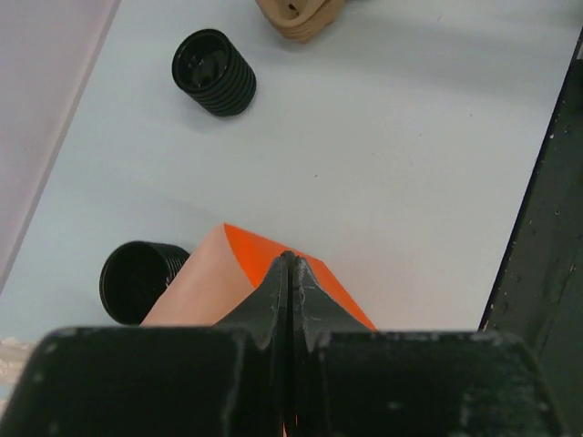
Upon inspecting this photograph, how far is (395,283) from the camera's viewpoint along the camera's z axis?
437 mm

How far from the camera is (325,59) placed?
0.505 meters

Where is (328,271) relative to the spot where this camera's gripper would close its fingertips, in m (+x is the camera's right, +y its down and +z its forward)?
(0.045, 0.046, 0.303)

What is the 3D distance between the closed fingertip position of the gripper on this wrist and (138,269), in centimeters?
32.4

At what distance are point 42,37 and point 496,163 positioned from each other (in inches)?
27.18

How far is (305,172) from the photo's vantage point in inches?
19.23

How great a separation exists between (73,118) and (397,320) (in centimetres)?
62.4

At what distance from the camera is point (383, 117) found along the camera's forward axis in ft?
1.548

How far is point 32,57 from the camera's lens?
552 millimetres

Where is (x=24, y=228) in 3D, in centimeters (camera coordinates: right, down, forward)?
(-47.1, 1.3, 61.3)

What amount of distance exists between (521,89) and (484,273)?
0.757 ft

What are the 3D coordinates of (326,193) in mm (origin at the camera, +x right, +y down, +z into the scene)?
(43, -37, 477)

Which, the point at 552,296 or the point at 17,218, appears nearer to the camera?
the point at 552,296

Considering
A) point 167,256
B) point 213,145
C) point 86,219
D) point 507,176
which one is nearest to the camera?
point 167,256

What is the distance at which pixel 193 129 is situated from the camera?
0.545 metres

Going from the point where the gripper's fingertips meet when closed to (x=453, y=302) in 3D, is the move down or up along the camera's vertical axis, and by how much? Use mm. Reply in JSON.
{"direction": "down", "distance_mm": 78}

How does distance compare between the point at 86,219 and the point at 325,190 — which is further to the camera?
the point at 86,219

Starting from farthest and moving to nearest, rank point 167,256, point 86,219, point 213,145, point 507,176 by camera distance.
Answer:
1. point 86,219
2. point 213,145
3. point 507,176
4. point 167,256

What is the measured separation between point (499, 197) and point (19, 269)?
29.29 inches

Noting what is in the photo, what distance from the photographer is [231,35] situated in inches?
21.74

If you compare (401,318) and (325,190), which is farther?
(325,190)

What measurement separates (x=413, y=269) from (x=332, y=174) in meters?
0.160

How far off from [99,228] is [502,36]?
63.7cm

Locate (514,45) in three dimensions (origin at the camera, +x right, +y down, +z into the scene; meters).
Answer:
(0.275, -0.220, 0.442)

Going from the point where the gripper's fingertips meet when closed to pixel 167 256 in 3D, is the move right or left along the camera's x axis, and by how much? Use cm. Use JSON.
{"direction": "left", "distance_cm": 13.1}

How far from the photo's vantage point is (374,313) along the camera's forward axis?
0.439 meters

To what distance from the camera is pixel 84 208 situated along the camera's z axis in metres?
0.581
